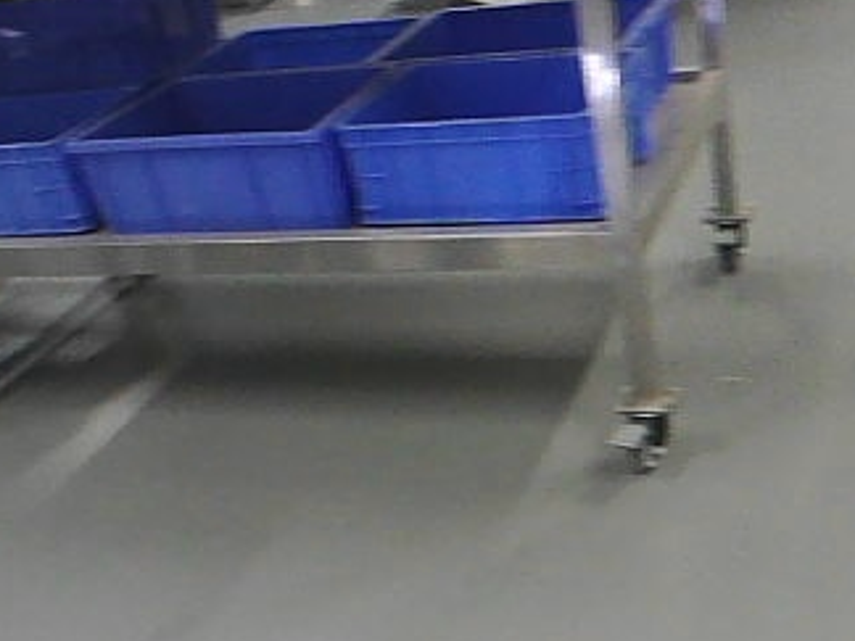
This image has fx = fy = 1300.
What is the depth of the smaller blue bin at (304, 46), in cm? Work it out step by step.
Physical size ≈ 37.0 cm
Edge pixels: (210, 55), (397, 39)
Apparent size = √((397 - 210)² + (55 - 39)²) = 188 px
Depth = focal length × physical size / apparent size = 1300 × 37.0 / 188 = 255.9 cm
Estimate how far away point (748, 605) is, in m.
1.723
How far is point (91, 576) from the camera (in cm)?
203.8
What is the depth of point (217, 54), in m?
2.522
